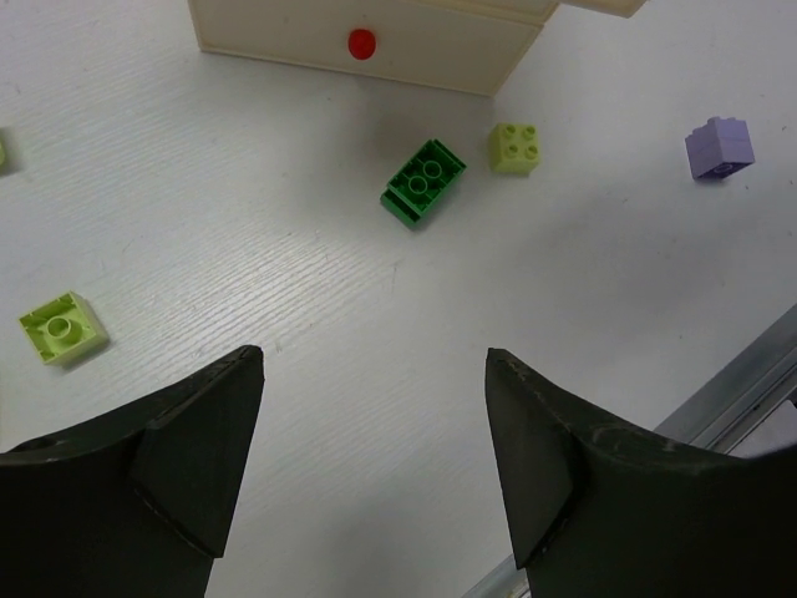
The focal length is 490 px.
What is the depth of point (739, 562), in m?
0.045
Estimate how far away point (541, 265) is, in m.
0.373
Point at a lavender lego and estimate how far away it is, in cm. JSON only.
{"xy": [717, 146], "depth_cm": 39.6}
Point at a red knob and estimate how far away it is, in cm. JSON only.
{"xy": [361, 37], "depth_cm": 32.8}
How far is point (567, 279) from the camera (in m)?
0.376
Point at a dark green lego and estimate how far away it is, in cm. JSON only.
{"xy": [425, 180], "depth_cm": 33.7}
